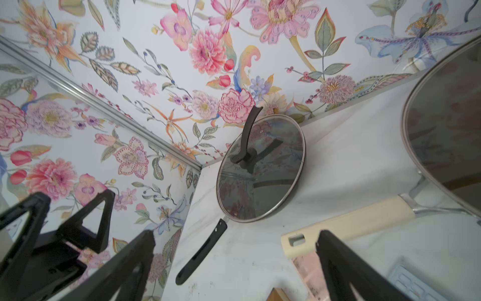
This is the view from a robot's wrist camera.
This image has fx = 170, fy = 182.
Where does the handle located at (188, 270) lie vertically with respect to the gripper's line of approach, according to the wrist camera? (Unit: cm) No need to be exact. Format: JSON Count down as positive. -> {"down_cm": 34}
How far must the jaws travel forward to reach the level of the lid located at (263, 162)? (Unit: cm) No need to be exact. Format: JSON -> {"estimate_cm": 34}
what's the side-to-side gap from the fingers to the handle located at (188, 270)
(Unit: cm) No need to be exact. Format: JSON Positive means right. -> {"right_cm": -12}
How far must the arm move sideways so the gripper is aligned with the lid located at (263, 162)? (Unit: cm) No need to be exact. Format: JSON Positive means right. -> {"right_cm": 7}
Ignoring left-right and up-down, how far ahead of the fingers along the gripper's pointing direction is the handle located at (188, 270)? (Unit: cm) No need to be exact. Format: JSON -> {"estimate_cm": 17}
